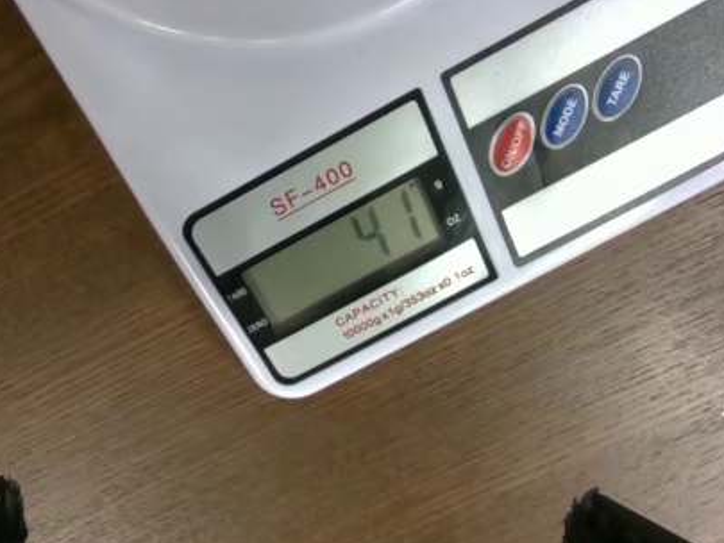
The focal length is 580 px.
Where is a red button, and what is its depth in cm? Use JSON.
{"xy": [512, 143], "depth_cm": 14.8}
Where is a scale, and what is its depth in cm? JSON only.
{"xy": [385, 147], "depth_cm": 14.5}
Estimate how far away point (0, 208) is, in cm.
16.6
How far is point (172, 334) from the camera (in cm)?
17.9
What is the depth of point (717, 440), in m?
0.196
